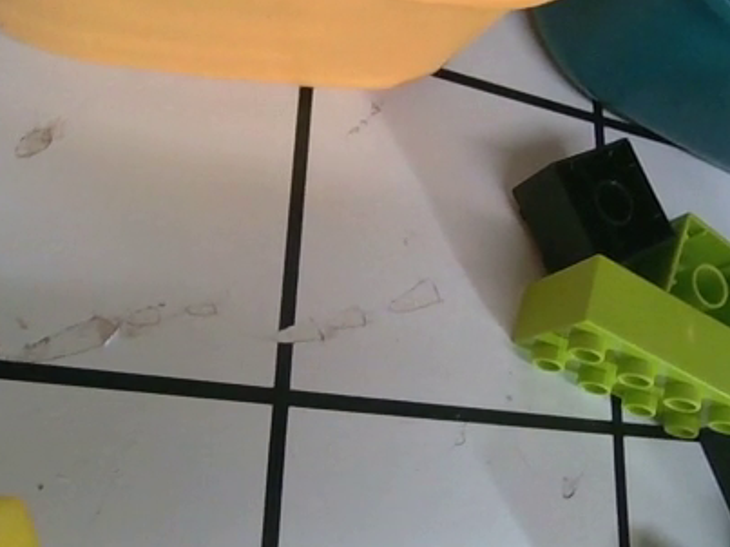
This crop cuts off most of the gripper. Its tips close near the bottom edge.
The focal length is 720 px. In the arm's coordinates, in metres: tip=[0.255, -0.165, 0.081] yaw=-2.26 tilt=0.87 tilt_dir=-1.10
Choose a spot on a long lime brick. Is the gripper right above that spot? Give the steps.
Long lime brick: at (645, 346)
Spot straight below the gripper: (243, 523)
Error right in the picture: about 0.088 m
Error up in the picture: about 0.040 m
Picture right, in the arm's axes = (cos(yaw), sin(yaw)) = (cos(-2.26), sin(-2.26)) = (-0.636, -0.772)
Picture up, in the arm's axes = (-sin(yaw), cos(yaw)) = (0.772, -0.636)
Move = error right * picture right + error up * picture up = 0.088 * (-0.636, -0.772) + 0.040 * (0.772, -0.636) = (-0.025, -0.093) m
Target = tip + move = (0.255, -0.165) + (-0.025, -0.093) = (0.230, -0.258) m
Distance to move = sqrt((-0.025)^2 + (-0.093)^2) = 0.096 m
Lined up (within 0.02 m)? 0.096 >= 0.02, so no
